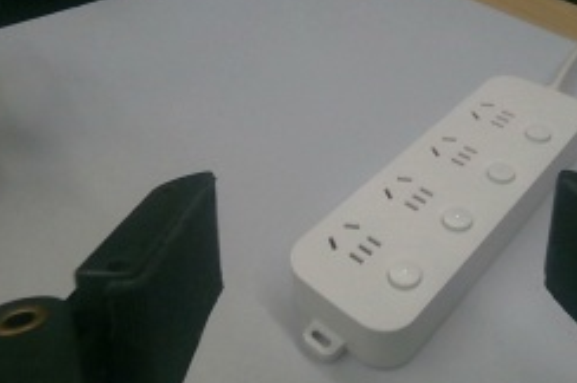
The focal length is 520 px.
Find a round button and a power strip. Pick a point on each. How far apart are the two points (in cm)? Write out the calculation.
Round button: at (455, 218), depth ~ 24.6 cm
Power strip: at (389, 261), depth ~ 23.1 cm
Difference in the image plane ~ 3.8 cm
Depth difference = 24.6 - 23.1 = 1.5 cm
Total distance = sqrt(difference in the image plane**2 + depth difference**2) = sqrt(3.8**2 + 1.5**2) = 4.1 cm
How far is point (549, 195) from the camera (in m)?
0.298
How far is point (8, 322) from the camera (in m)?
0.062
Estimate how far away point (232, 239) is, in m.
0.285
